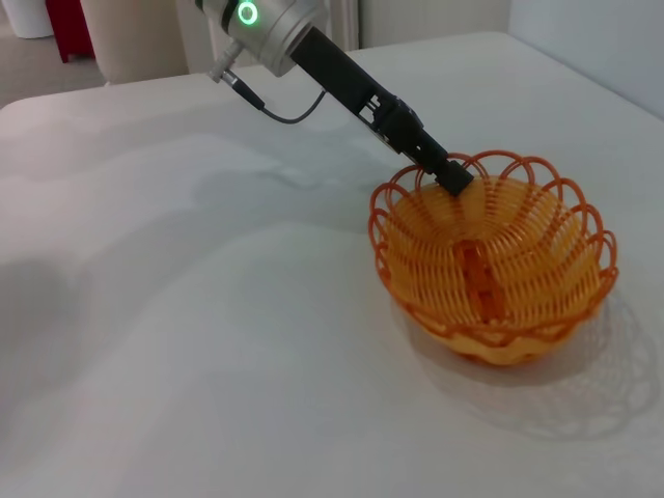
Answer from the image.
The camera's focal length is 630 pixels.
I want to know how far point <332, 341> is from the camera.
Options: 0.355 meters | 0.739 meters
0.355 meters
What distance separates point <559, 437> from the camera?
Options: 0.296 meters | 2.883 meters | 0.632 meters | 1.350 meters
0.296 meters
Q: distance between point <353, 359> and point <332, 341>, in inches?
0.7 inches
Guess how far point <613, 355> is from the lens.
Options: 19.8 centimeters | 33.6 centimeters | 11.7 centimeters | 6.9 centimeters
33.6 centimeters
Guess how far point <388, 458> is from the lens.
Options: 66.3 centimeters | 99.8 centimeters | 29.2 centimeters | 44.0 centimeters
29.2 centimeters
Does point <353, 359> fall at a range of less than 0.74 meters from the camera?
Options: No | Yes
Yes
